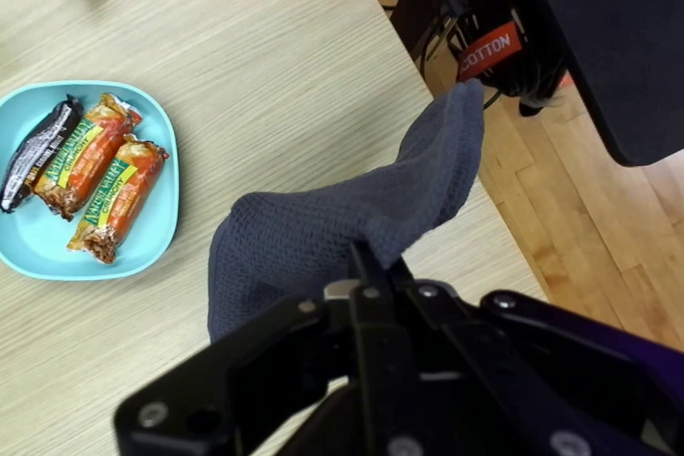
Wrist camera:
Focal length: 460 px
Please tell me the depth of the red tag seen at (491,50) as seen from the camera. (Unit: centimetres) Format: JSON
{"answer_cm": 48.0}

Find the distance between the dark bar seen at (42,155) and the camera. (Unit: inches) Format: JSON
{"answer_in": 17.2}

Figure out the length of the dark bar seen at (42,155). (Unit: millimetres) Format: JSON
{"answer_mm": 123}

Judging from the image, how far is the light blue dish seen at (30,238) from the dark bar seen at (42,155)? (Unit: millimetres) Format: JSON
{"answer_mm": 86}

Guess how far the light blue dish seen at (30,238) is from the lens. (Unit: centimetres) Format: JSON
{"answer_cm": 45.9}

